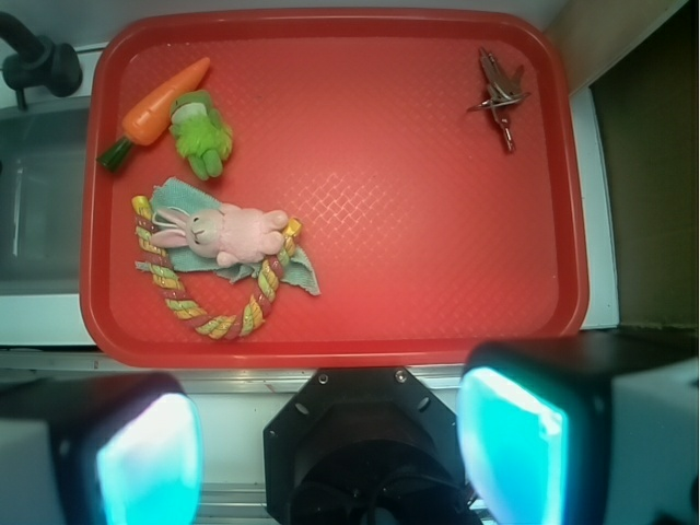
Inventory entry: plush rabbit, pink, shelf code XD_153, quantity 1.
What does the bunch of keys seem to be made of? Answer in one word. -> Metal
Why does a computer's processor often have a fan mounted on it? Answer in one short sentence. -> The fan carries heat away so the processor doesn't overheat.
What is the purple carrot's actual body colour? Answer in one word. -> Orange
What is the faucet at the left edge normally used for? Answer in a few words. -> Running water into the sink
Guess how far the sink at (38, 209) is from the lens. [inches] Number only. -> 11.5
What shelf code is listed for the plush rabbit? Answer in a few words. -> XD_153
